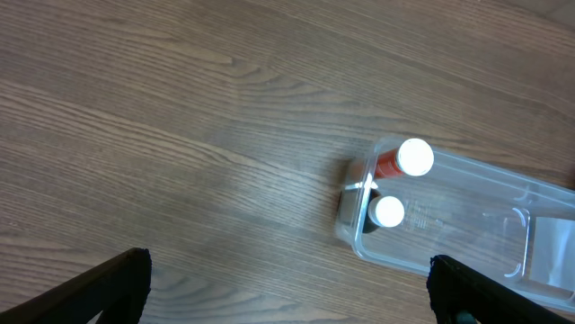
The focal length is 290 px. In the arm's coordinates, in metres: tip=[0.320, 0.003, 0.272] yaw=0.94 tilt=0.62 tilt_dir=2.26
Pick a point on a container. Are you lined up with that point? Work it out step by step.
Container: pixel (488, 216)
Going straight down, the gripper lands at: (247, 220)
Offset right in the image ≈ 0.353 m
Offset up in the image ≈ 0.007 m
Image right, in the arm's axes = (cos(yaw), sin(yaw)) = (cos(0.94), sin(0.94)) = (0.590, 0.808)
Image up, in the arm's axes = (-sin(yaw), cos(yaw)) = (-0.808, 0.590)
Move = offset right × image right + offset up × image up = 0.353 × (0.590, 0.808) + 0.007 × (-0.808, 0.590) = (0.203, 0.289) m
New position = tip + move = (0.320, 0.003) + (0.203, 0.289) = (0.523, 0.292) m
Distance to move = √(0.203² + 0.289²) = 0.353 m
Lined up (within 0.02 m)? 0.353 ≥ 0.02, so no
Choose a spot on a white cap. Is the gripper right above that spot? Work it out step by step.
White cap: pixel (386, 211)
Going straight down, the gripper lands at: (247, 220)
Offset right in the image ≈ 0.128 m
Offset up in the image ≈ 0.015 m
Image right, in the arm's axes = (cos(yaw), sin(yaw)) = (cos(0.94), sin(0.94)) = (0.590, 0.808)
Image up, in the arm's axes = (-sin(yaw), cos(yaw)) = (-0.808, 0.590)
Move = offset right × image right + offset up × image up = 0.128 × (0.590, 0.808) + 0.015 × (-0.808, 0.590) = (0.063, 0.112) m
New position = tip + move = (0.320, 0.003) + (0.063, 0.112) = (0.383, 0.115) m
Distance to move = √(0.063² + 0.112²) = 0.129 m
Lined up (within 0.02 m)? 0.129 ≥ 0.02, so no
